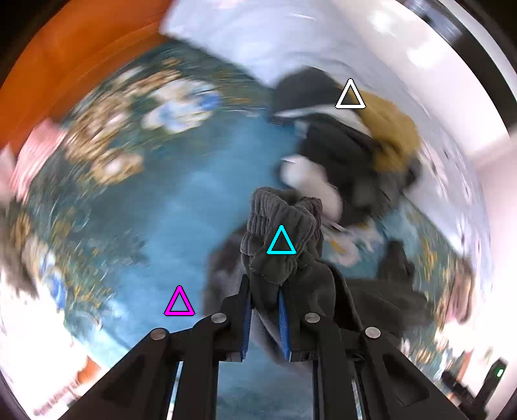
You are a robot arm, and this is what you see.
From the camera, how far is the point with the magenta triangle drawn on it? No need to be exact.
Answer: 29 centimeters
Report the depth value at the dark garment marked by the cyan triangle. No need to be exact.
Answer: 11 centimeters
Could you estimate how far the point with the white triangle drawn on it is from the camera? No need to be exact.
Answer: 28 centimeters
